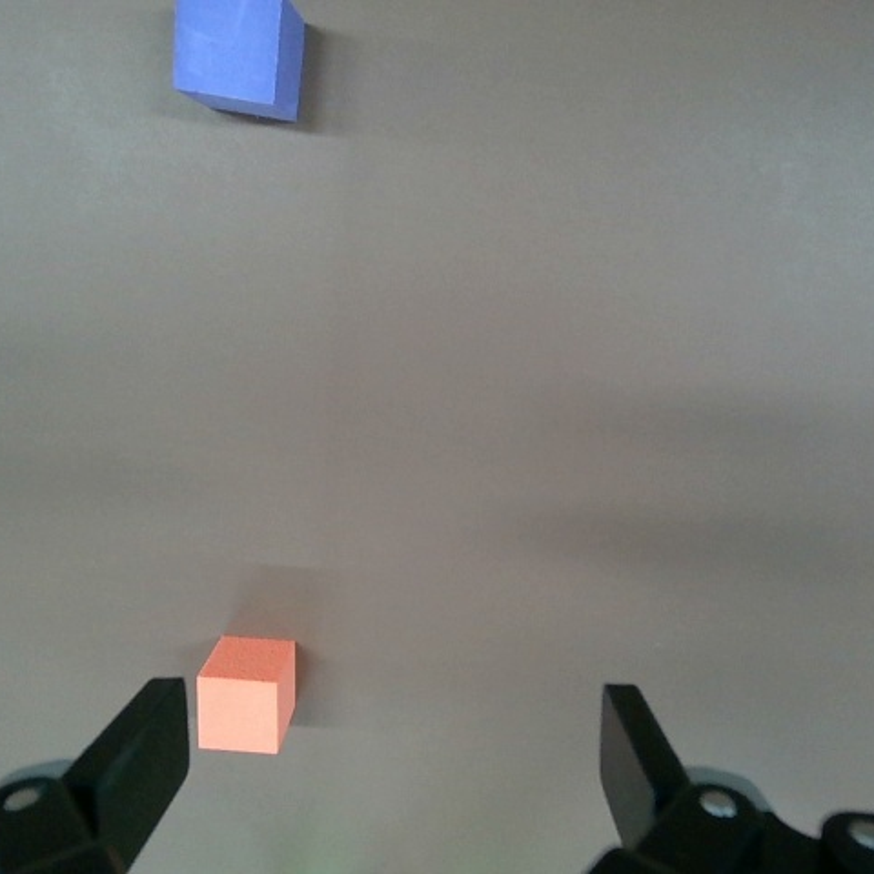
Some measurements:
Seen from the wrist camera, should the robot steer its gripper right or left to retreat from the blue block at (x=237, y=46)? Right.
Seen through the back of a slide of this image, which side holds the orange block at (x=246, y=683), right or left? Right.
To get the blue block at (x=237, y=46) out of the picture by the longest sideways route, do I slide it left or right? Right.
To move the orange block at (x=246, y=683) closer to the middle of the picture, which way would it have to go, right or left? Right.
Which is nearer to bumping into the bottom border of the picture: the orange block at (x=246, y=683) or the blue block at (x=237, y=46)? The orange block.
